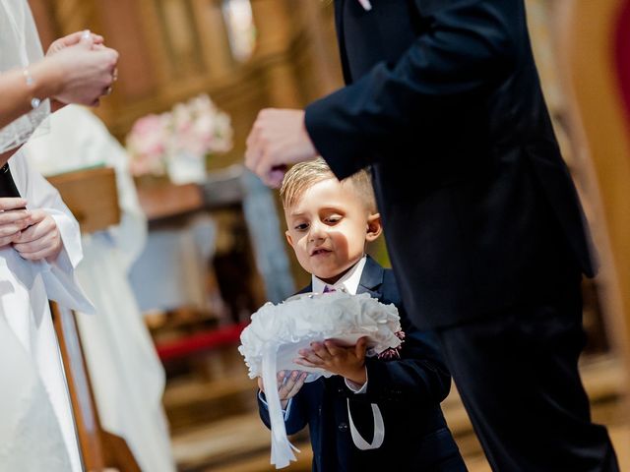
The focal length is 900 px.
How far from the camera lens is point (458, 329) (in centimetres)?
137

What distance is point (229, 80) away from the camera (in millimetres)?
11445

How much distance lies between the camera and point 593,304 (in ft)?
18.0

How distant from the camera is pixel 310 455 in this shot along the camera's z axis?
14.1 feet

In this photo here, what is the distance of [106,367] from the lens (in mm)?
4090

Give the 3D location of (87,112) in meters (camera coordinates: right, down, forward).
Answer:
(-1.11, -0.60, 4.35)

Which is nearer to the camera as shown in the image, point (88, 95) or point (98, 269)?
point (88, 95)

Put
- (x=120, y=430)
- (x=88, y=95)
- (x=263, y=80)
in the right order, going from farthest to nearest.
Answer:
(x=263, y=80)
(x=120, y=430)
(x=88, y=95)

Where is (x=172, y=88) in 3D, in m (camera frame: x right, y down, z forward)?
(-1.84, -1.92, 11.59)

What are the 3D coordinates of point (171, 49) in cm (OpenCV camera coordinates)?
(-189, -246, 1184)

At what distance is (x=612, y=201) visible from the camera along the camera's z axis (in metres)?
1.23

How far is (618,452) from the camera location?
3320mm

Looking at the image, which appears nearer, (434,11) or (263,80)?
(434,11)

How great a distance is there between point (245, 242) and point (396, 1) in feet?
17.6

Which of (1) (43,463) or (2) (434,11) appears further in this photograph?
(1) (43,463)

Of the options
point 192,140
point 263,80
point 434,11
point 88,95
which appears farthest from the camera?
point 263,80

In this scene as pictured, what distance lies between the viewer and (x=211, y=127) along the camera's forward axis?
6414 millimetres

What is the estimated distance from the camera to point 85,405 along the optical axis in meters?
3.47

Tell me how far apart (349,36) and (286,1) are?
911 centimetres

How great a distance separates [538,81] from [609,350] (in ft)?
14.6

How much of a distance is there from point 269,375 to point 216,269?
4961mm

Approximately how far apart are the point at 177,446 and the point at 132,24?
305 inches

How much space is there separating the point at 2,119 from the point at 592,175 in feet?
3.31
